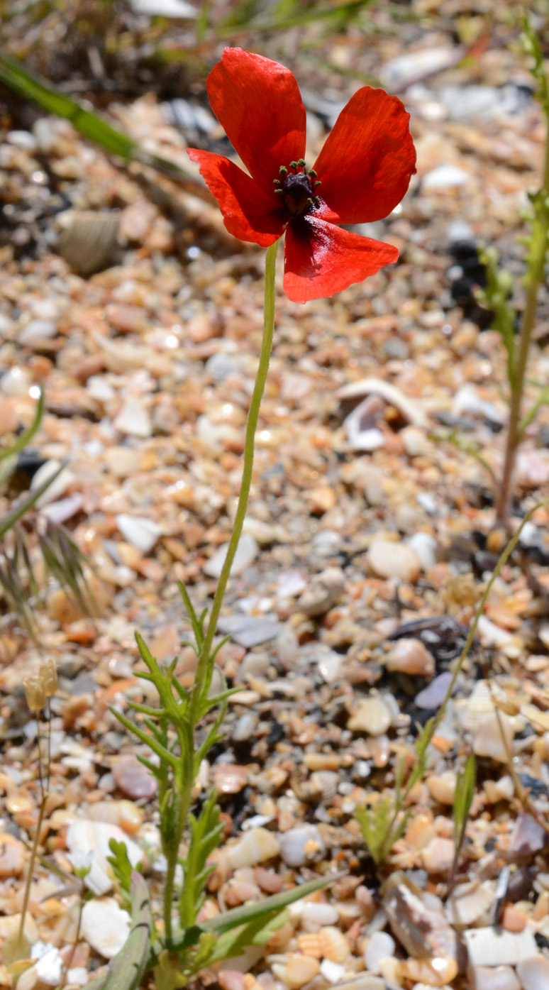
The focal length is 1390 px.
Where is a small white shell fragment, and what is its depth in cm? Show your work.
Pixel: (389, 397)
Edges: (343, 385), (424, 414)
Apparent span = √((424 − 343)² + (414 − 385)²) = 86 px
Physical span ≈ 2.1 cm
Depth = focal length × physical span / apparent span = 1390 × 2.1 / 86 = 33.9 cm
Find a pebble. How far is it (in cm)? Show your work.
Pixel: (498, 947)
Edges: (466, 945), (536, 947)
Apparent span = √((536 − 466)² + (947 − 945)²) = 70 px
Physical span ≈ 1.2 cm
Depth = focal length × physical span / apparent span = 1390 × 1.2 / 70 = 23.8 cm
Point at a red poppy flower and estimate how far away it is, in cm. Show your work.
Pixel: (296, 189)
Edges: (223, 55), (375, 270)
Apparent span = √((375 − 223)² + (270 − 55)²) = 263 px
Physical span ≈ 3.8 cm
Depth = focal length × physical span / apparent span = 1390 × 3.8 / 263 = 20.1 cm
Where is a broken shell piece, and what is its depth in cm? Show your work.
Pixel: (418, 922)
Edges: (386, 880), (452, 978)
Apparent span = √((452 − 386)² + (978 − 880)²) = 118 px
Physical span ≈ 2.1 cm
Depth = focal length × physical span / apparent span = 1390 × 2.1 / 118 = 24.7 cm
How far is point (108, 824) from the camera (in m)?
0.250
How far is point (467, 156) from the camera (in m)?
0.413
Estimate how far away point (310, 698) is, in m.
0.272
